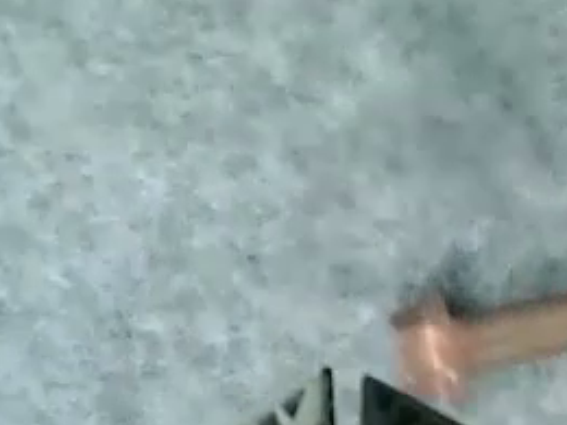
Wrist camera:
Question: What is the true 3D distance from point [293, 345] to point [478, 83]? A rough figure will do.
Answer: 5 cm

Question: What distance separates point [238, 269] from the camera? A rough figure will do.
Answer: 16 cm

Question: Camera-to-point [478, 83] range? A rough figure will do.
Answer: 15 cm

Question: How far off is point [273, 378] from whoever took this picture? A rough figure will do.
Answer: 17 cm

Question: What is the depth value of point [179, 236]? A rough figure will do.
Answer: 16 cm

Question: Based on this photo, what's the distance between point [273, 378] and point [284, 42]? A rough figure will do.
Answer: 6 cm

